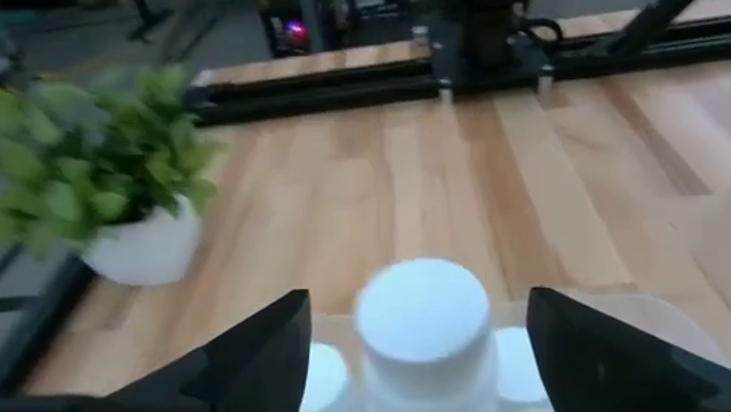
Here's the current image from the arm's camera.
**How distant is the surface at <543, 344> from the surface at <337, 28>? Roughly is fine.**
98 in.

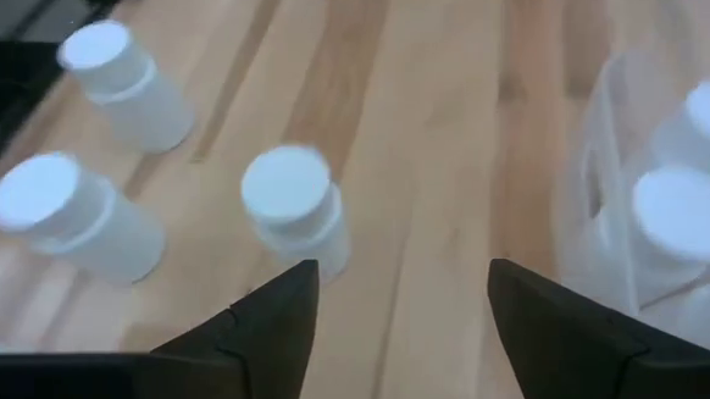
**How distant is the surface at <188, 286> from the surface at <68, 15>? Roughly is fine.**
11 in.

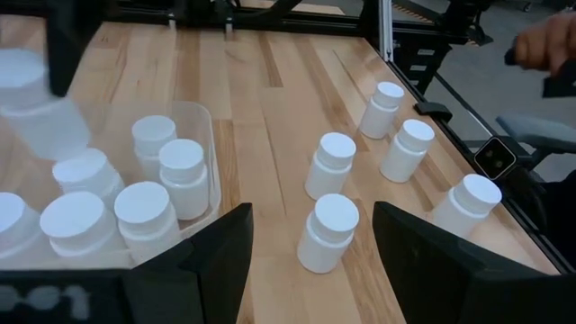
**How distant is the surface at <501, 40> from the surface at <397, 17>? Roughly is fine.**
147 in.

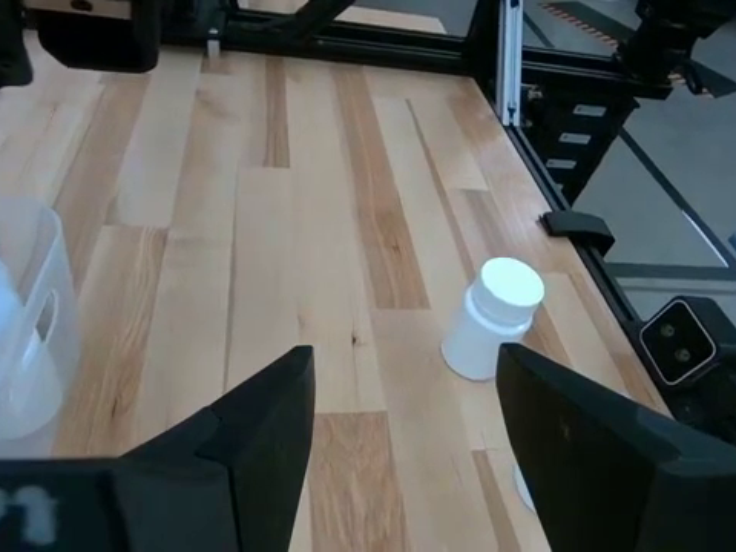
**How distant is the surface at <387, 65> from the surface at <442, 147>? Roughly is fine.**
7 in.

